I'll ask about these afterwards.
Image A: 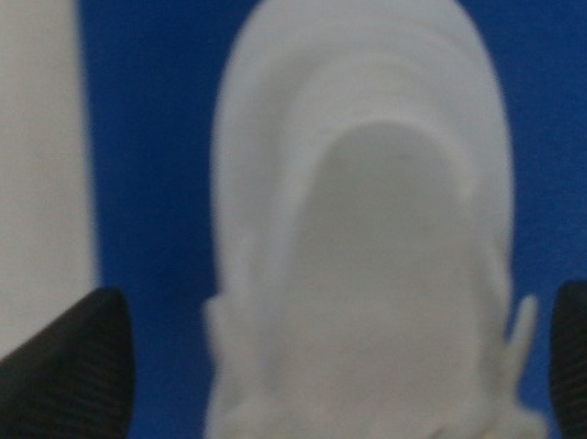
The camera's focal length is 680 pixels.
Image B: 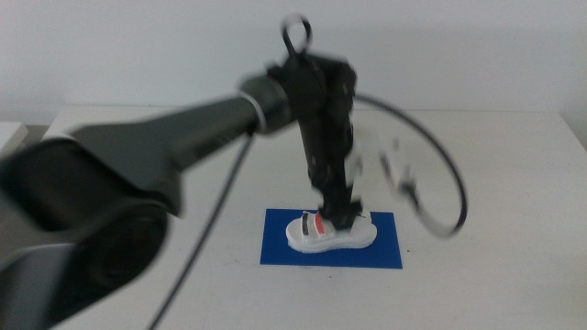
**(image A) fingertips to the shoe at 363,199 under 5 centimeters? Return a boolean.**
True

